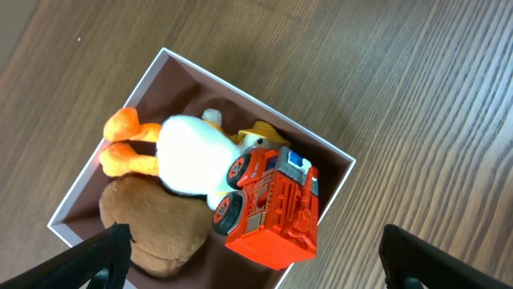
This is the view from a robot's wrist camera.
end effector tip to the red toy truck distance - 60 mm
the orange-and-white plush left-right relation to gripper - left
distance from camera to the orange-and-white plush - 238 mm
